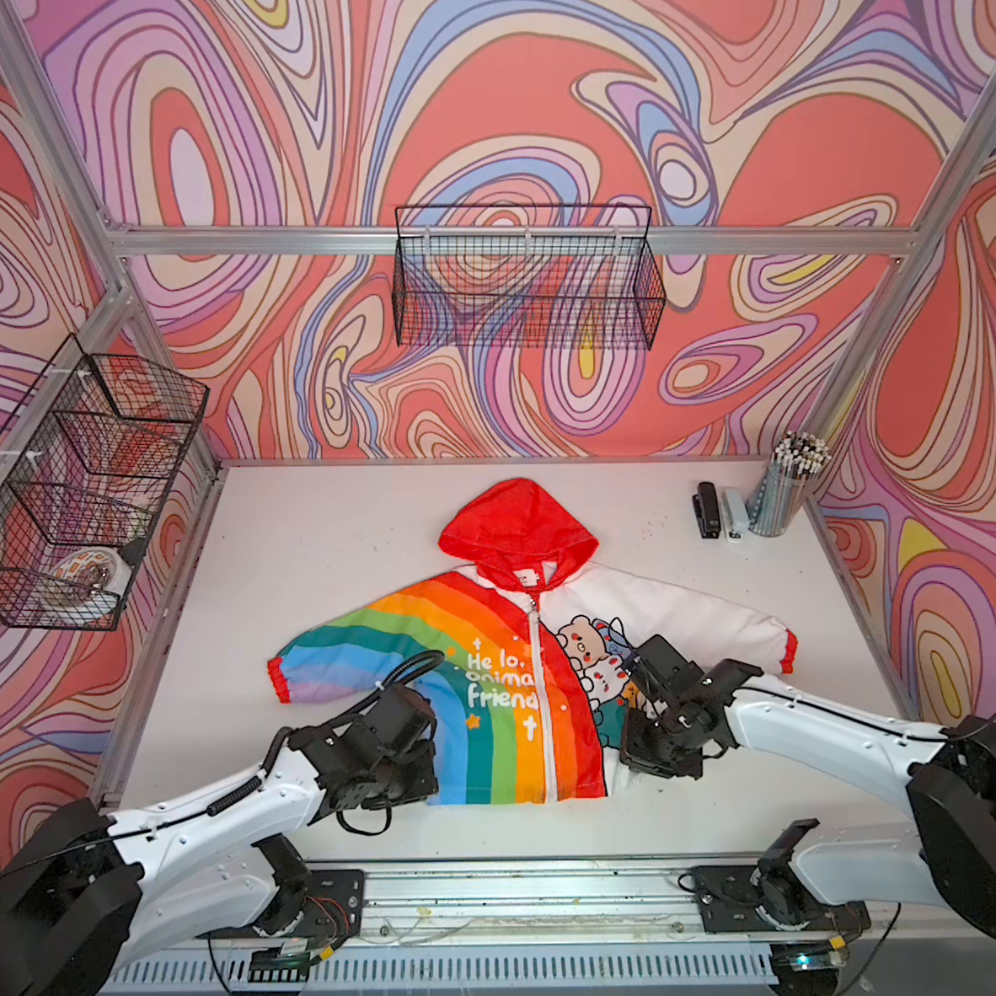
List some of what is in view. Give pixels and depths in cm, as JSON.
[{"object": "round item in left basket", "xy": [91, 578], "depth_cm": 72.0}, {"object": "metal cup of pencils", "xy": [773, 497], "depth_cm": 104.7}, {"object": "black stapler", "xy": [705, 502], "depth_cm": 111.4}]
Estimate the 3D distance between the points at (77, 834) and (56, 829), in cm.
2.0
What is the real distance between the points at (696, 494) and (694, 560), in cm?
13.3
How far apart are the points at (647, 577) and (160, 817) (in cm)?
79.1
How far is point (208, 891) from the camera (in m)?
0.56
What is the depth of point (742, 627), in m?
0.98
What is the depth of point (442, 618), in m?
0.99
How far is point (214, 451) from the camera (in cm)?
123.4
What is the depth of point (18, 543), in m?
0.71
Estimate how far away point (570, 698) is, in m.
0.90
